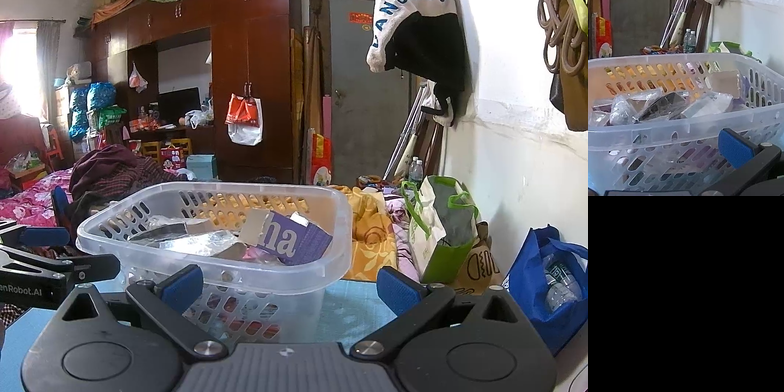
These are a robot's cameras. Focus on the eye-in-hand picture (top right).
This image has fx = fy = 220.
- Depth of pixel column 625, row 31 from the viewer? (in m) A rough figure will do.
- Approx. 2.54 m.
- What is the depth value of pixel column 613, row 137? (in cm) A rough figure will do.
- Approx. 16 cm.
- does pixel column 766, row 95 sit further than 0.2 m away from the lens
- Yes.
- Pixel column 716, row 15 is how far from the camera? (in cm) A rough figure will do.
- Approx. 151 cm.
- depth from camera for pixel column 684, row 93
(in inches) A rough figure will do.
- Approx. 10 in.
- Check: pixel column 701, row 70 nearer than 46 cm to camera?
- Yes.
